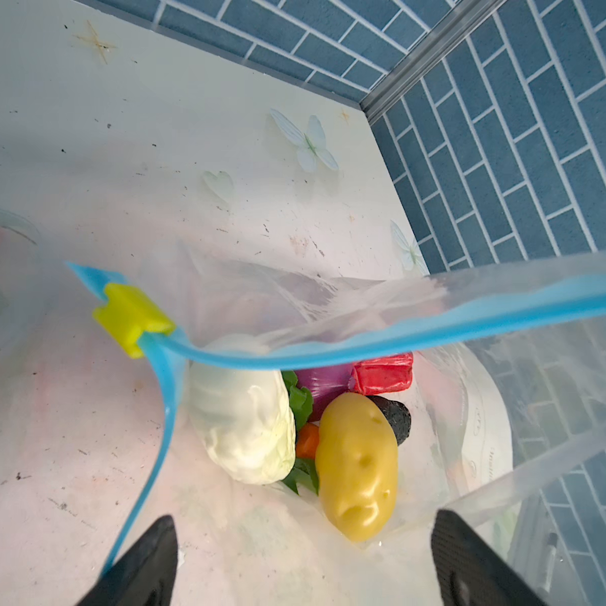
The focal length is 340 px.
Is the yellow potato seen at (356,466) to the gripper's left or to its right? Answer: It's right for the yellow potato seen at (356,466).
How far is it, along the gripper's heading, from the fingertips to the yellow potato seen at (356,466)? Answer: Still 94 millimeters.
